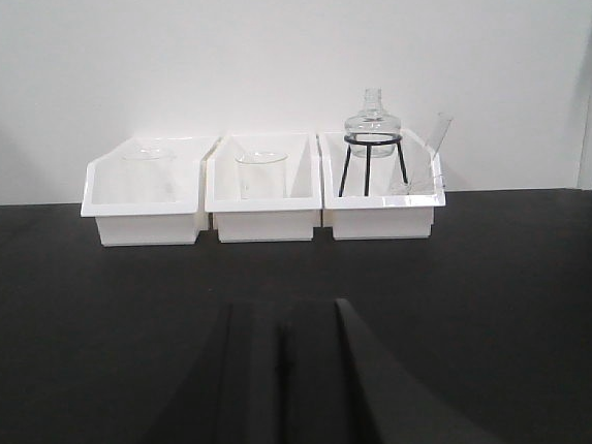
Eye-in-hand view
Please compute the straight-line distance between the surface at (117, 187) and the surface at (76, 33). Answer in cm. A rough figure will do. 28 centimeters
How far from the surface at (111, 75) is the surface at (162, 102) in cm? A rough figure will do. 9 centimeters
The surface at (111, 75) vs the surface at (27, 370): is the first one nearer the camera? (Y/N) N
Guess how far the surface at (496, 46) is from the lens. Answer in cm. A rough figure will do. 81 centimeters
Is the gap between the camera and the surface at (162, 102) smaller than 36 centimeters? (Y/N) N
